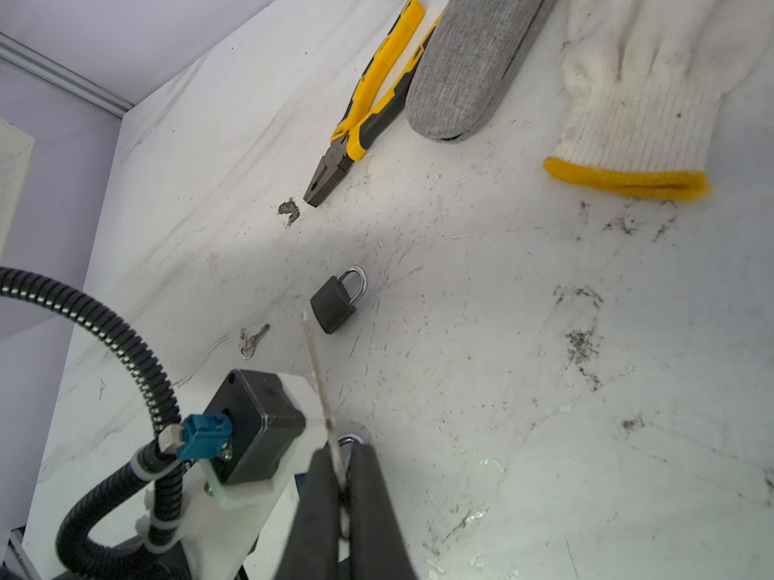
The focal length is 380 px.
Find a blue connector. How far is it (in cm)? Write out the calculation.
Position in the image: (206, 430)
Opposite edges: (182, 438), (230, 437)
Size in pixels = √((230 − 182)² + (438 − 437)²) = 48 px
Physical size ≈ 1.7 cm
Distance from the camera = focal length × physical size / size in pixels = 380 × 1.7 / 48 = 13.5 cm
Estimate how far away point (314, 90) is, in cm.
37.9
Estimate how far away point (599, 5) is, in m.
0.21
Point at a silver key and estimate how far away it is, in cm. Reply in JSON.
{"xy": [247, 343], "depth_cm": 35.0}
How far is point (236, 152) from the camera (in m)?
0.45
